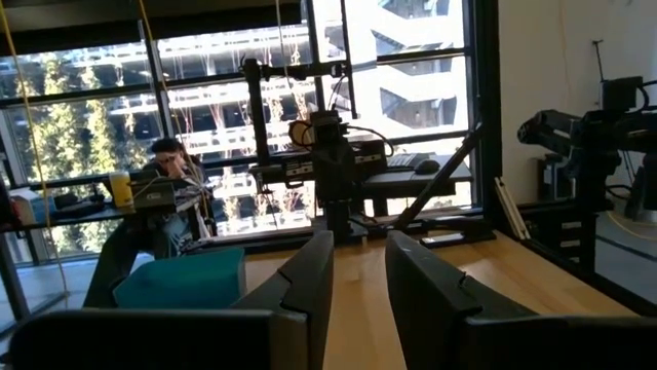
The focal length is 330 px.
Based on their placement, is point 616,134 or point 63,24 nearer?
point 616,134

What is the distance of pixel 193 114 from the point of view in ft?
10.915

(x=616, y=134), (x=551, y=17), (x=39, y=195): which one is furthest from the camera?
(x=551, y=17)

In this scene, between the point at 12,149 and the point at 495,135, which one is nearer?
the point at 495,135

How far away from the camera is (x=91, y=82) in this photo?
3236 mm

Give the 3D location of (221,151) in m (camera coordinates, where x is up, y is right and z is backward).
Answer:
(0.378, -1.122, -3.373)

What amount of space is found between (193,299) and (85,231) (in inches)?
136.55

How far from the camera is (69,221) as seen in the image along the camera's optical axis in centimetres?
199.0

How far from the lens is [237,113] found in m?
3.333

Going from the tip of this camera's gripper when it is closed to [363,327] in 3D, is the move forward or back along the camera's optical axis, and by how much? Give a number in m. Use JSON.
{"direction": "forward", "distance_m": 0.345}

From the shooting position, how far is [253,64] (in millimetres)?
1252

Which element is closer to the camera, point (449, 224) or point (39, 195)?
point (449, 224)

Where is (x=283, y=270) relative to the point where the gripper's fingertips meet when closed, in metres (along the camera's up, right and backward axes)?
(0.001, -0.021, 0.034)

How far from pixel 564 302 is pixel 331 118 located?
46.9 centimetres

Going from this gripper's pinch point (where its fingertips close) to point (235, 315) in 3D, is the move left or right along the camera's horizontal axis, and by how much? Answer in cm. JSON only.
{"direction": "left", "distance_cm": 2.1}

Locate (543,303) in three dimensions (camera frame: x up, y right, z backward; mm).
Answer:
(-160, 295, -458)

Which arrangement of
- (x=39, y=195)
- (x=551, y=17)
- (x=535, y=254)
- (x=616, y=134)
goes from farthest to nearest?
(x=551, y=17) → (x=39, y=195) → (x=616, y=134) → (x=535, y=254)

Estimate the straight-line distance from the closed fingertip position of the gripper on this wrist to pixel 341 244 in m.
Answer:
0.679

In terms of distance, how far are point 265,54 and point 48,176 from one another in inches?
98.84

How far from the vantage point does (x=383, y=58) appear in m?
3.352

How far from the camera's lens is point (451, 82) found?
3401 millimetres

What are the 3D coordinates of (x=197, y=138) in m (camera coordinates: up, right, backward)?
(0.512, -1.356, -3.353)

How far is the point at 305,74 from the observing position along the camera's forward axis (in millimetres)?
1339

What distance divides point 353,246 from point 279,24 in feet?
9.967

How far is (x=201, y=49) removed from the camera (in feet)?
10.684

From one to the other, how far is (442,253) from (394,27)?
317.5cm

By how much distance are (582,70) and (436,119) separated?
141.6 cm
